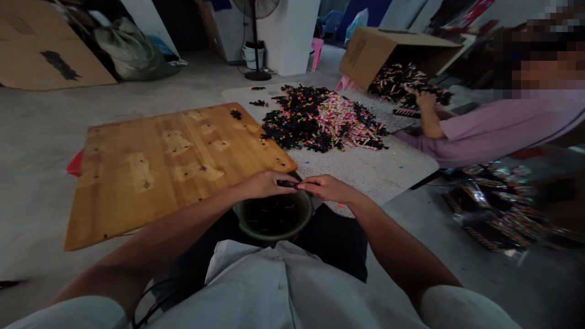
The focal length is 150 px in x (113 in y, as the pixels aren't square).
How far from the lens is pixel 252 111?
814mm

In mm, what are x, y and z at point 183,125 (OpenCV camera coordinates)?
(-484, -261, 687)

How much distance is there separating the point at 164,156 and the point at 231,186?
0.435 m

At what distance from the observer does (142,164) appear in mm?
531

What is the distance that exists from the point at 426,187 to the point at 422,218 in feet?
1.195

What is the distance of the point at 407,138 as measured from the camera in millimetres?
871

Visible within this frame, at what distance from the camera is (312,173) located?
0.555 metres

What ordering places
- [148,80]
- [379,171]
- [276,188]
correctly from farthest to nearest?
1. [148,80]
2. [379,171]
3. [276,188]

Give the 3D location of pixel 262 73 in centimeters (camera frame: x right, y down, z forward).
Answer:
(-33.8, -176.5, 206.7)

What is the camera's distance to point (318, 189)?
0.340 m

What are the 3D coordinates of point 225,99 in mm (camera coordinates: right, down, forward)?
(-399, -588, 956)

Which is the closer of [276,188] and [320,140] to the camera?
[276,188]

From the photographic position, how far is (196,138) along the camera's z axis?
0.629m

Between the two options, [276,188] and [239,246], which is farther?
[239,246]

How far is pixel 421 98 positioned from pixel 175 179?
49.68 inches

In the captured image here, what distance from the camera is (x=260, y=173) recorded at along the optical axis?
33.2cm

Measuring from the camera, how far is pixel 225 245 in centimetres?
40.5

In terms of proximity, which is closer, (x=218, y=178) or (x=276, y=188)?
(x=276, y=188)

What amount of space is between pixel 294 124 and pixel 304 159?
231 millimetres

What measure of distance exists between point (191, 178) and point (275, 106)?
0.695 meters

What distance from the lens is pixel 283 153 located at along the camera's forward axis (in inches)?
23.83

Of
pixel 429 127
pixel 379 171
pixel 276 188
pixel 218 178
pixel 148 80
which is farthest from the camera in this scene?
pixel 148 80

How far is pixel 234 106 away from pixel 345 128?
2.100 ft
